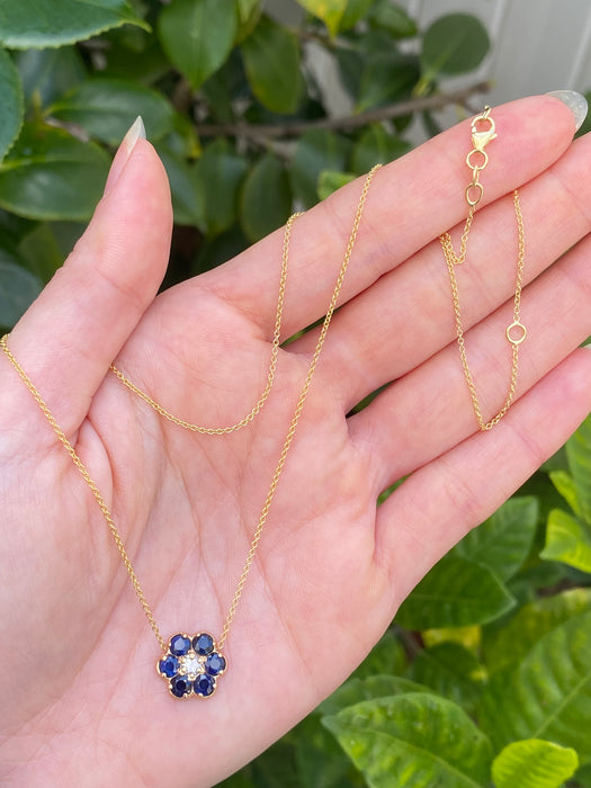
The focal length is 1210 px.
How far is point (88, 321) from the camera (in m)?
0.26
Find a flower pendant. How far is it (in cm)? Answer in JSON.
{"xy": [191, 665], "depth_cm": 27.3}
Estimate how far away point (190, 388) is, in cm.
28.3
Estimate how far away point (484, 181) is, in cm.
28.4
